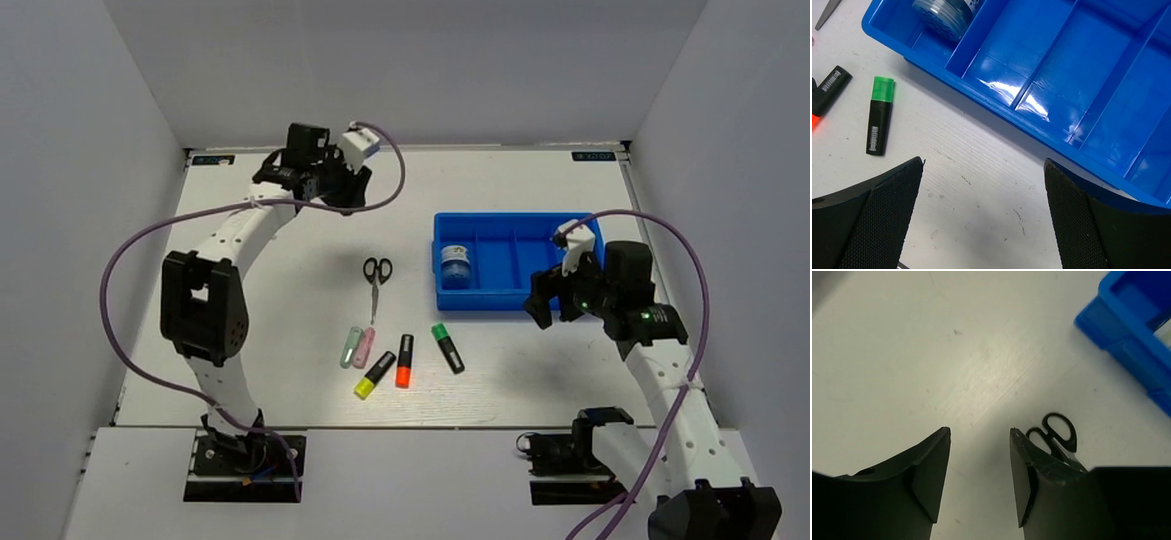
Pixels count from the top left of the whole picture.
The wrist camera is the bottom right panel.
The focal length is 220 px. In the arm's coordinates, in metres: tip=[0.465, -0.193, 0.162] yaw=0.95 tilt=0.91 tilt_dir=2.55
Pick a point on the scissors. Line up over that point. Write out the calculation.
Scissors: at (1059, 430)
Where the gripper would land: (989, 423)
Gap right in the picture ≈ 0.092 m
Gap up in the picture ≈ -0.010 m
Picture right, in the arm's axes = (cos(yaw), sin(yaw)) = (cos(0.95), sin(0.95)) = (0.582, 0.813)
Picture up, in the arm's axes = (-sin(yaw), cos(yaw)) = (-0.813, 0.582)
Move = gap right * picture right + gap up * picture up = 0.092 * (0.582, 0.813) + (-0.010) * (-0.813, 0.582) = (0.062, 0.069) m
New position = tip + move = (0.465, -0.193) + (0.062, 0.069) = (0.527, -0.124) m
Length of the move = sqrt(0.062^2 + 0.069^2) = 0.093 m
Lined up to begin with (within 0.02 m)? 0.093 >= 0.02, so no
